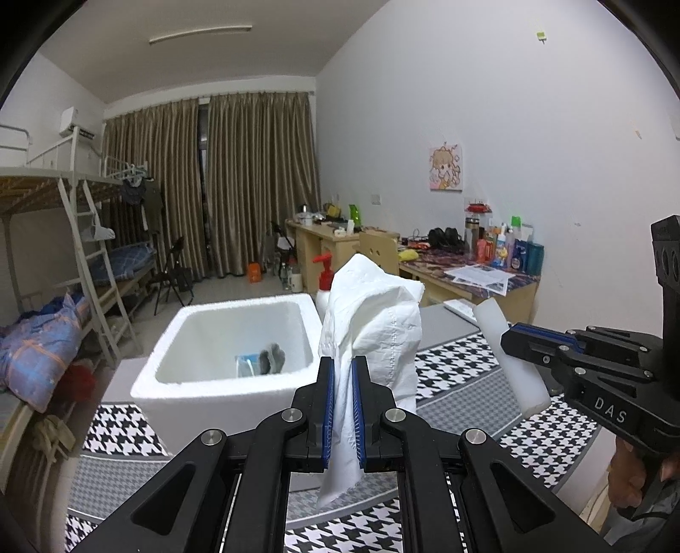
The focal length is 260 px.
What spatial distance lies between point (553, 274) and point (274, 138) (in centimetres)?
370.7

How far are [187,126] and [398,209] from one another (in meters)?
3.168

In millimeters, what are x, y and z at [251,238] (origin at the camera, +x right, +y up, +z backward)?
(-1310, 835, -3566)

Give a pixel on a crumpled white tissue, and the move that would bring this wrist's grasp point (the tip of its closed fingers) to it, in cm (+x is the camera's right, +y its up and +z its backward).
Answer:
[374,323], offset (1.8, 2.0, -1.3)

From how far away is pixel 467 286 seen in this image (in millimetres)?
840

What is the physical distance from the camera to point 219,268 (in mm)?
3489

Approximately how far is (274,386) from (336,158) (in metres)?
3.311

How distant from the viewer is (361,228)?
7.851 ft

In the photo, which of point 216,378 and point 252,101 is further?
point 252,101

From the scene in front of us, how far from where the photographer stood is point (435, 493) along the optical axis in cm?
4.7

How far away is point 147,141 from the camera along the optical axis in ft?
7.926

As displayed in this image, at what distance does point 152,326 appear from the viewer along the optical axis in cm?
210.3

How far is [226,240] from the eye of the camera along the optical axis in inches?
134.33

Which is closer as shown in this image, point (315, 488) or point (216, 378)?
point (315, 488)

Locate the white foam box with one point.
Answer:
[178, 383]

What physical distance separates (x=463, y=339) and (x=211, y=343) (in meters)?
0.487

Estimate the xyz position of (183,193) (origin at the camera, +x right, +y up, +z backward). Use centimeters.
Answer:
(-219.7, 142.2, -295.2)

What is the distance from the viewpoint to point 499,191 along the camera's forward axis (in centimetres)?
113.5

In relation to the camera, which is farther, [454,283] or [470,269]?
[470,269]
